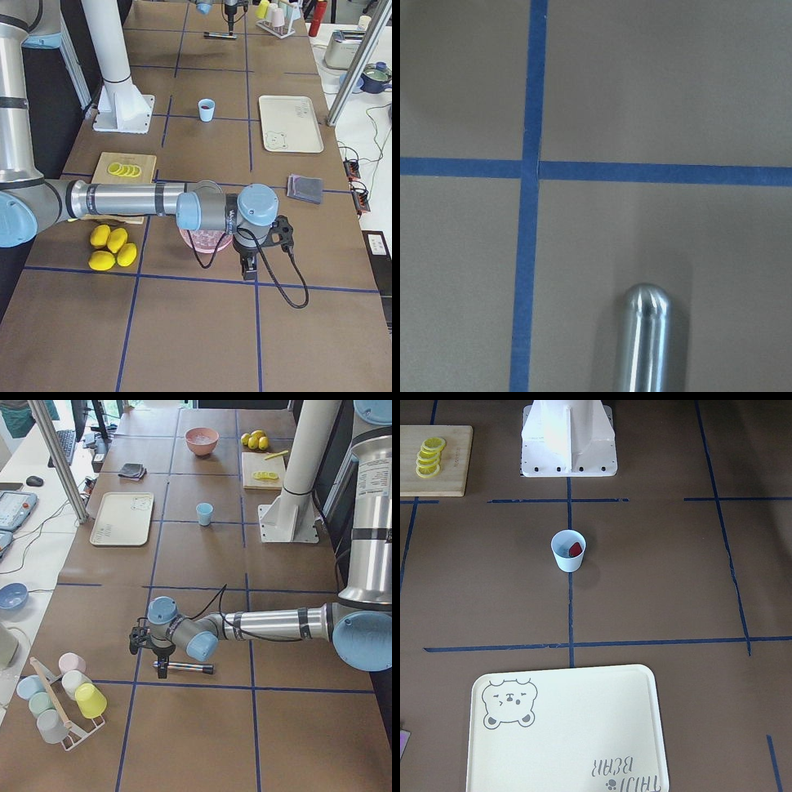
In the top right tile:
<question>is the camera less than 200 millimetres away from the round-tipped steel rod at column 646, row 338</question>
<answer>Yes.</answer>
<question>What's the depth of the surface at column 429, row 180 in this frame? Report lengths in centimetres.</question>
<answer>Around 20.6 centimetres.</answer>
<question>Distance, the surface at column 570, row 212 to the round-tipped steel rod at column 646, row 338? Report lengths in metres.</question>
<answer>Around 0.072 metres.</answer>
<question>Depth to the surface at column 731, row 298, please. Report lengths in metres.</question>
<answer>Around 0.187 metres.</answer>
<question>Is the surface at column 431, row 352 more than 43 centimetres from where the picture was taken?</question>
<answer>No.</answer>
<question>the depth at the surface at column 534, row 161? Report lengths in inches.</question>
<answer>Around 7.9 inches.</answer>
